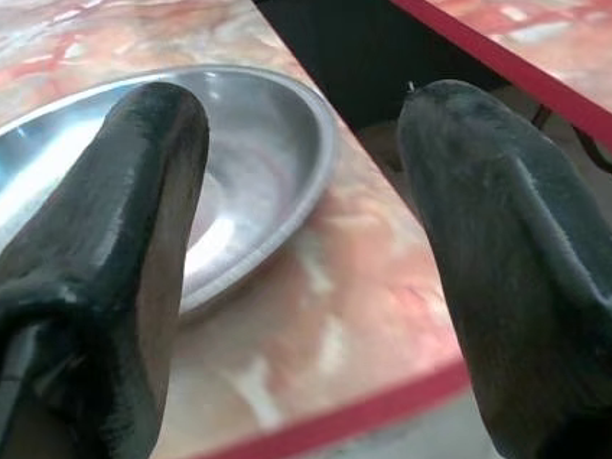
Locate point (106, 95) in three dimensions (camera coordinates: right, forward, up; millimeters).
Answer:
(-98, 279, 65)

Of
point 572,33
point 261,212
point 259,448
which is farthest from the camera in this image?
point 572,33

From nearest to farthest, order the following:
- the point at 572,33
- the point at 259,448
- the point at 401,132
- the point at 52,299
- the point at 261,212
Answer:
the point at 52,299 → the point at 401,132 → the point at 259,448 → the point at 261,212 → the point at 572,33

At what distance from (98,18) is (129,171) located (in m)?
0.52

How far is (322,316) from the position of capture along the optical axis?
206 mm

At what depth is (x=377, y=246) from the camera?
229 millimetres

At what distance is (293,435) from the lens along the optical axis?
0.581ft

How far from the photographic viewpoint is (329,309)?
20.9cm

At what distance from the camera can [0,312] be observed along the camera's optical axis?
6.9 centimetres

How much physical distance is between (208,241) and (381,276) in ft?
0.23

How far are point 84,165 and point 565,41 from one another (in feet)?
0.97

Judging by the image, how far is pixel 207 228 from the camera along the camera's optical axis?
0.787ft

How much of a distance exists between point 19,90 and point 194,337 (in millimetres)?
309

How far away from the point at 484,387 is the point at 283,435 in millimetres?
109

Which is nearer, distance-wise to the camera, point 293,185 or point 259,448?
point 259,448

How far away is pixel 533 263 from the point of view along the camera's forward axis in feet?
0.20

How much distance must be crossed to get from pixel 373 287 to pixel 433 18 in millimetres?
231

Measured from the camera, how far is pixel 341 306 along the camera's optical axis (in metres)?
0.21

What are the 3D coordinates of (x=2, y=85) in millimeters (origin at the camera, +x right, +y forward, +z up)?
(-233, 435, 110)

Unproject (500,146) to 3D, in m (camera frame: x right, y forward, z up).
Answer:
(0.024, 0.071, 0.010)

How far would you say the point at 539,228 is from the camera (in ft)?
0.20

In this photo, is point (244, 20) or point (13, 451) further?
point (244, 20)

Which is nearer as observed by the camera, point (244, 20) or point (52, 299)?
point (52, 299)
